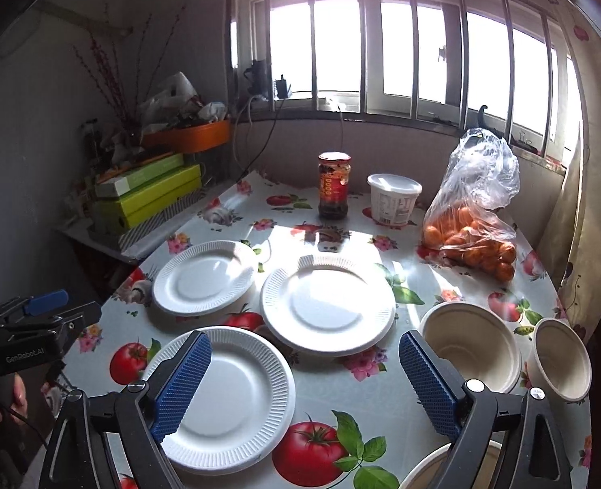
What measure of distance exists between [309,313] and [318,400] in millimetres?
118

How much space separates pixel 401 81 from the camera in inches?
22.75

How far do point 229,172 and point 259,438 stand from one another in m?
0.813

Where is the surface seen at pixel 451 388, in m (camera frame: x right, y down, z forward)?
(0.051, 0.047, 0.062)

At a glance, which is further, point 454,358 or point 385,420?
point 454,358

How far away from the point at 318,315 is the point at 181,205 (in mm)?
520

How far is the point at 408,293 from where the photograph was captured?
33.7cm

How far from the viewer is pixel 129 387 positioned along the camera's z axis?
60mm

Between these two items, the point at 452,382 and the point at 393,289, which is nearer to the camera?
the point at 452,382

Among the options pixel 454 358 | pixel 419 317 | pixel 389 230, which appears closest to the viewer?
pixel 454 358

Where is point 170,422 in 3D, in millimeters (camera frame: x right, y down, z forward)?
(-45, 60, 60)

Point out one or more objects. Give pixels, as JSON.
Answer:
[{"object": "curtain", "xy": [595, 231]}, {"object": "barred window", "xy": [385, 49]}]

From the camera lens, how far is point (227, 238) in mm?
487

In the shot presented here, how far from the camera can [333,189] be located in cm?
50.1

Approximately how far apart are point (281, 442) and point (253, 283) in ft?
0.768

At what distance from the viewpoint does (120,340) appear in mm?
268

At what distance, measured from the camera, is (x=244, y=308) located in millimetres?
325

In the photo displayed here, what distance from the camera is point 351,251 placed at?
43.2 cm
